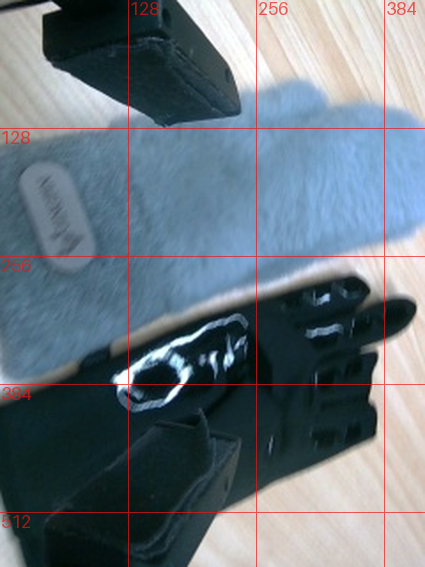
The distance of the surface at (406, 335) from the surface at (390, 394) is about 4 centimeters.
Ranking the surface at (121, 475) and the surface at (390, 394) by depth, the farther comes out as the surface at (390, 394).
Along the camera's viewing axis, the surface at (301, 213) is 19 centimeters out.
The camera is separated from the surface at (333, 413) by 21 centimeters.
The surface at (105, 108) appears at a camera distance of 16 centimeters.
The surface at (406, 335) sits 25 centimeters from the camera.
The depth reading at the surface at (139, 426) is 17 centimeters.
